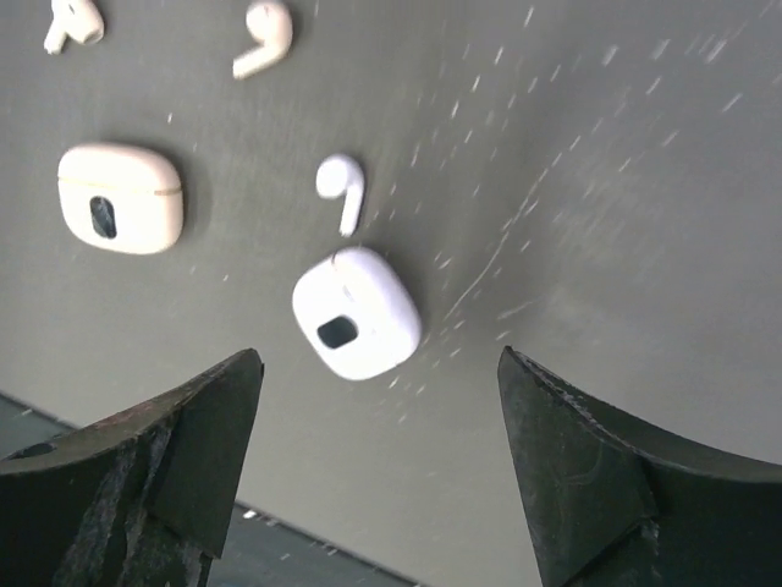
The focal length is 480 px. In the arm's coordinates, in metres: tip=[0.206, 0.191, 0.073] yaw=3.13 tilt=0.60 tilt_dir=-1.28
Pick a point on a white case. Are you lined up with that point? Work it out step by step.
White case: at (357, 313)
Spot straight below the gripper: (403, 316)
Gap right in the picture ≈ -0.018 m
Gap up in the picture ≈ 0.001 m
Picture right, in the arm's axes = (cos(yaw), sin(yaw)) = (cos(3.13), sin(3.13)) = (-1.000, 0.012)
Picture up, in the arm's axes = (-sin(yaw), cos(yaw)) = (-0.012, -1.000)
Move = gap right × picture right + gap up × picture up = -0.018 × (-1.000, 0.012) + 0.001 × (-0.012, -1.000) = (0.018, -0.001) m
New position = tip + move = (0.206, 0.191) + (0.018, -0.001) = (0.224, 0.190) m
Distance to move = √(0.018² + (-0.001)²) = 0.018 m
Lined up (within 0.02 m)? 0.018 < 0.02, so yes
